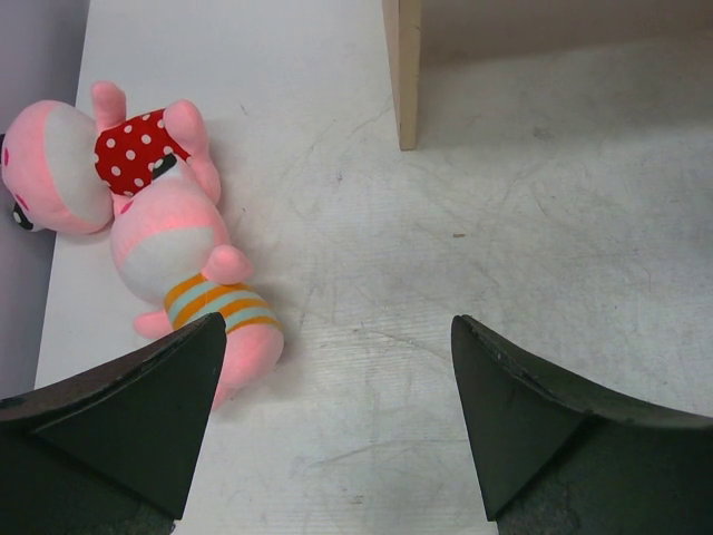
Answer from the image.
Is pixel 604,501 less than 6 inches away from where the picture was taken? yes
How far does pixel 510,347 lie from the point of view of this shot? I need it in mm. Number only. 109
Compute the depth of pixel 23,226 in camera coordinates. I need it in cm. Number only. 41.5
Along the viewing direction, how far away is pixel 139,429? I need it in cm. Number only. 9.1
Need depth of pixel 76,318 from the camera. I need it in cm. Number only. 40.4
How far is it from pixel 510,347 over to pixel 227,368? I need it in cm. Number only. 22.9
